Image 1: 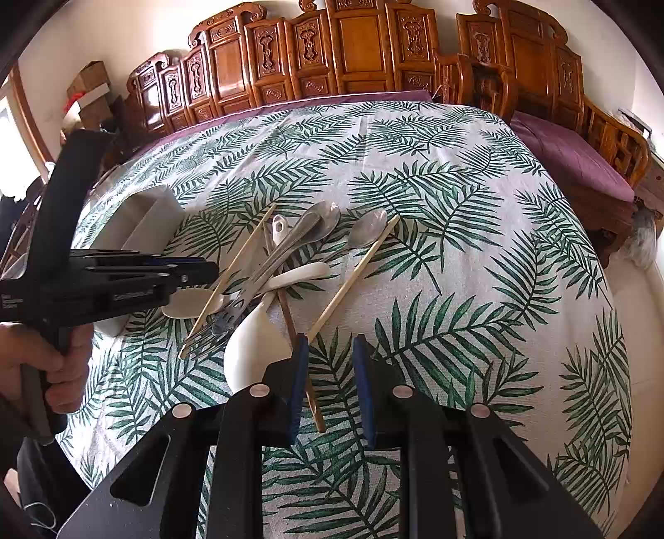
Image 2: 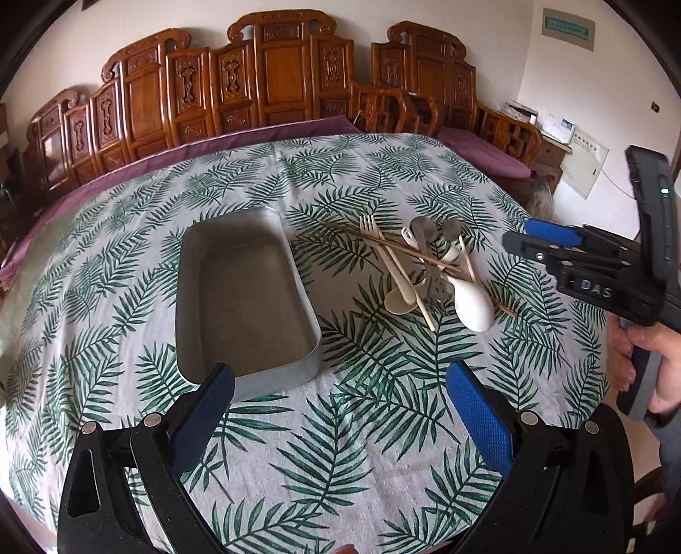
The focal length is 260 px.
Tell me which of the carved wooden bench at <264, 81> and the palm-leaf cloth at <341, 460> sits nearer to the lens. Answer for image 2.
the palm-leaf cloth
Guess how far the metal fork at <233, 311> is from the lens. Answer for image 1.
19.5 cm
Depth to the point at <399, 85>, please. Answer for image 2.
106.3 cm
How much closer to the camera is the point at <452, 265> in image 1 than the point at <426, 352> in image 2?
5.4 cm
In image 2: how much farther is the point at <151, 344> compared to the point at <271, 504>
8.1 cm
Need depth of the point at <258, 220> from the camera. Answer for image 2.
31.1 cm
